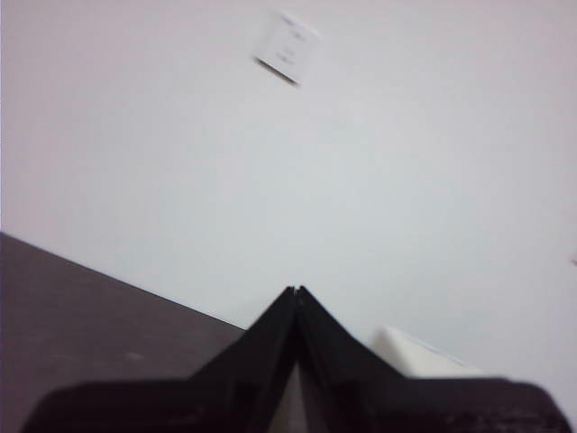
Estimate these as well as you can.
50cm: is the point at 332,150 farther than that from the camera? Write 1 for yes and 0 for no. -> 1
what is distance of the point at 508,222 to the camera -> ~87.1cm.
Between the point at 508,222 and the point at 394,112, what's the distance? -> ~35.1cm.
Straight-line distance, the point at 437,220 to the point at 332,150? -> ~26.9cm.
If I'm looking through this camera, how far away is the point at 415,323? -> ~89.7cm.
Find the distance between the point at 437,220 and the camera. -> ~84.0cm.
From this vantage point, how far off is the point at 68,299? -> ~62.7cm.
